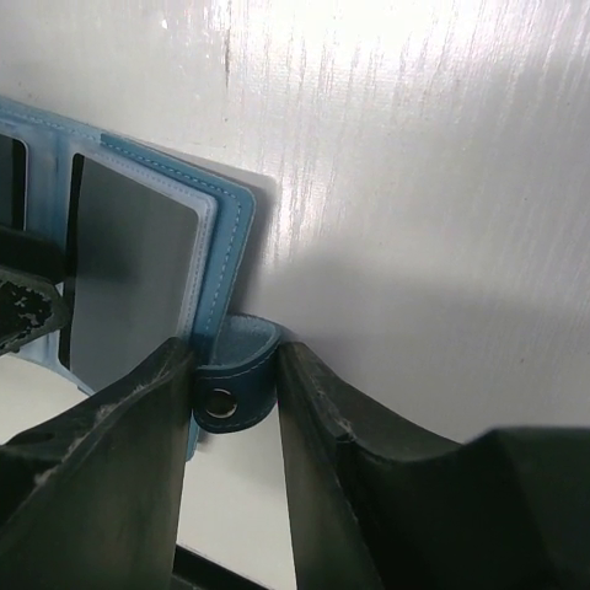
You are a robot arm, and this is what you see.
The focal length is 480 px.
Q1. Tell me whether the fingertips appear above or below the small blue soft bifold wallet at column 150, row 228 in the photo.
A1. below

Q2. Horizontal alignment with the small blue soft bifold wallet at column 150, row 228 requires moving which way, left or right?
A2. left

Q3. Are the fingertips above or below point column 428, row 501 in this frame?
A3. above

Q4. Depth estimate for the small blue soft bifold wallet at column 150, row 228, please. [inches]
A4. 5.8

